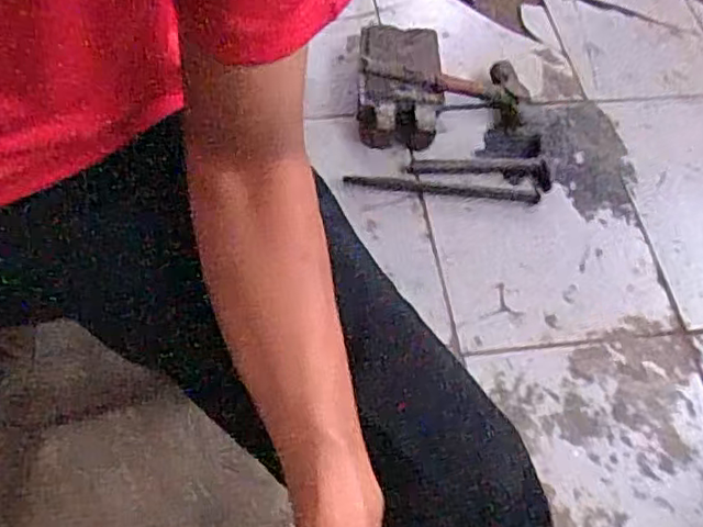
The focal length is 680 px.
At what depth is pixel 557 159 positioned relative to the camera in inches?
39.07

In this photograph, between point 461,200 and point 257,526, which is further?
point 461,200

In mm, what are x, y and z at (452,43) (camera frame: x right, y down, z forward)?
(159, -349, 1084)

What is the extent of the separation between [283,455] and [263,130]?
18.1cm

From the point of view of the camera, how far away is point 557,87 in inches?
42.10

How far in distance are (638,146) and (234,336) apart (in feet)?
2.725

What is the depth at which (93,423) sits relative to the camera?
76.5cm

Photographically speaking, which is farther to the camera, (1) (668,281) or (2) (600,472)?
(1) (668,281)

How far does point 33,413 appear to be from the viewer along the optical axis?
0.750 m

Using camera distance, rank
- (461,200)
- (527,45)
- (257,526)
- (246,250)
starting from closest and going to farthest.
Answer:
(246,250) → (257,526) → (461,200) → (527,45)

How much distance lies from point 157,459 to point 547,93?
76.9 cm

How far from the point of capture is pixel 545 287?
90.3 cm

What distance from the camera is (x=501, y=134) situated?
100.7 centimetres

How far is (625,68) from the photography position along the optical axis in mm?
1108

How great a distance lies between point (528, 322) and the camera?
2.876 feet

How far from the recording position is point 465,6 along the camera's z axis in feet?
3.759

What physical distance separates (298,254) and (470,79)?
0.742 m

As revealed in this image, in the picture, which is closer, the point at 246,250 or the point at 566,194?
the point at 246,250

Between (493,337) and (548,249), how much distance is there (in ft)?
0.510

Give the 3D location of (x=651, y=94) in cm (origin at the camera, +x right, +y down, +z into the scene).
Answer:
(47.5, -26.7, 108.1)

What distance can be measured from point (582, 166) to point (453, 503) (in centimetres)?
64.5

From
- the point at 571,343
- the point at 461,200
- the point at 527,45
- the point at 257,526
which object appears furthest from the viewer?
the point at 527,45

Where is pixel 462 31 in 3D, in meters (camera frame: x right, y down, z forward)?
(0.181, -0.376, 1.108)
